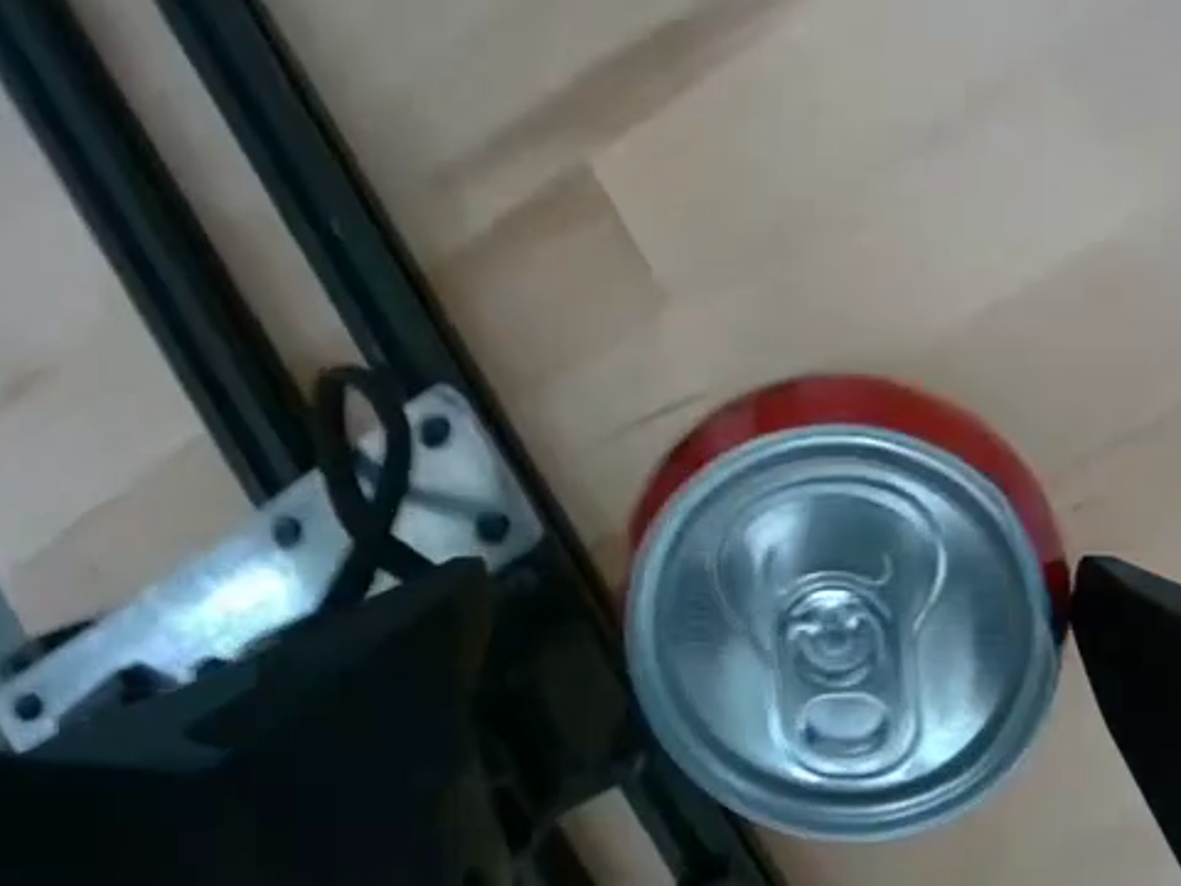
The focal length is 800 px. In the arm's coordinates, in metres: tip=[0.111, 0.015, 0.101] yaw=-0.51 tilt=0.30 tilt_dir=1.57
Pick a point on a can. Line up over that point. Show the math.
Can: at (850, 582)
Going straight down, the gripper lands at: (769, 590)
Offset right in the picture ≈ 0.011 m
Offset up in the picture ≈ 0.004 m
Picture right, in the arm's axes = (cos(yaw), sin(yaw)) = (cos(-0.51), sin(-0.51)) = (0.873, -0.488)
Picture up, in the arm's axes = (-sin(yaw), cos(yaw)) = (0.488, 0.873)
Move = offset right × picture right + offset up × picture up = 0.011 × (0.873, -0.488) + 0.004 × (0.488, 0.873) = (0.012, -0.002) m
New position = tip + move = (0.111, 0.015) + (0.012, -0.002) = (0.123, 0.013) m
Distance to move = √(0.012² + (-0.002)²) = 0.012 m
Already lined up (within 0.02 m)? 0.012 < 0.02, so yes
